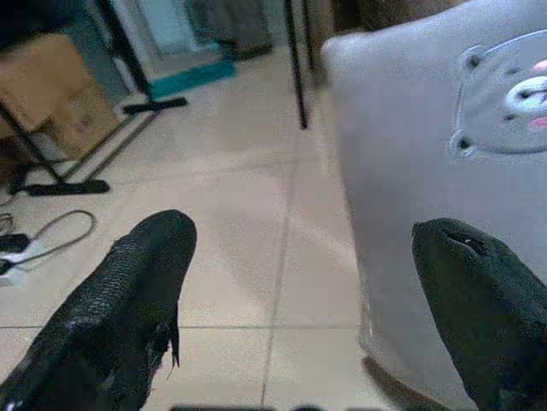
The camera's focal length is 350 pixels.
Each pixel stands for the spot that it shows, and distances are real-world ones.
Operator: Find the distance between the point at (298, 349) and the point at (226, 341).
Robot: 144mm.
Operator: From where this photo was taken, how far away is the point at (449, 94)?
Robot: 259mm.
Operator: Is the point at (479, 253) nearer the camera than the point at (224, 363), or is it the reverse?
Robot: The point at (479, 253).
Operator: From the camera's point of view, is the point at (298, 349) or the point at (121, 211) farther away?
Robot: The point at (121, 211).
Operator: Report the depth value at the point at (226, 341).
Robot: 664mm.
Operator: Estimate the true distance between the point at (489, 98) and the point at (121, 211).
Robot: 1041mm.
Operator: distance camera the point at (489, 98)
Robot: 241mm.
